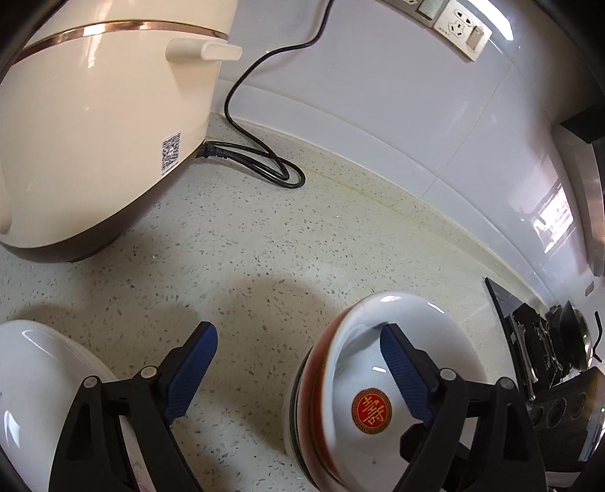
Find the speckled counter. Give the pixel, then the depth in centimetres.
265,235, 21.4 centimetres
